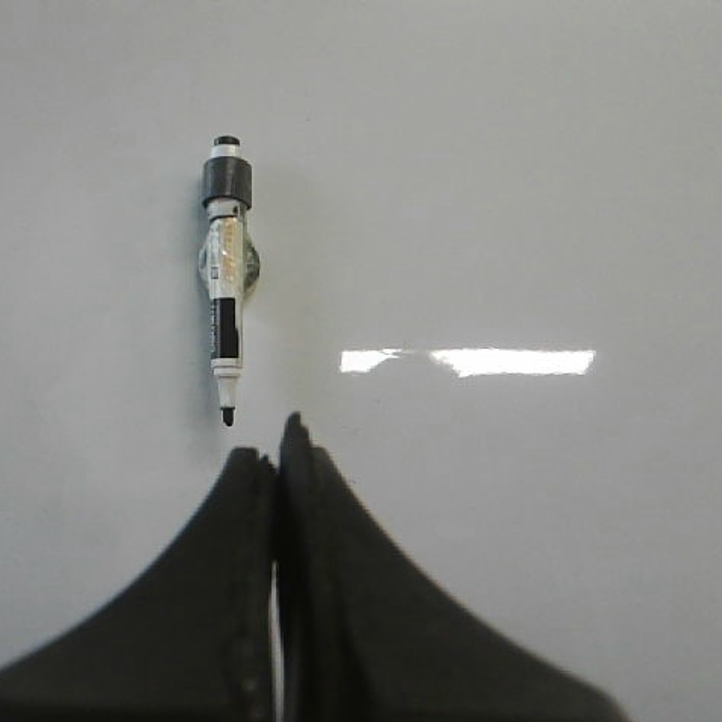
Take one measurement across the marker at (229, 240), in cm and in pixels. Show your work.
Physical size ≈ 13.8 cm
Edge pixels: (229, 137), (229, 425)
Size in pixels = 425 - 137 = 288 px
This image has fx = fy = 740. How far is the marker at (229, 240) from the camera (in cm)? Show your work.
Depth = focal length × physical size / size in pixels = 740 × 13.8 / 288 = 35.5 cm
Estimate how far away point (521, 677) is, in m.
0.062
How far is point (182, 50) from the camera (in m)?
0.391
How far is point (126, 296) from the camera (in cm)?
37.3
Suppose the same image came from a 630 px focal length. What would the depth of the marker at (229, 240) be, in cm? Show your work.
Depth = focal length × physical size / size in pixels = 630 × 13.8 / 288 = 30.2 cm
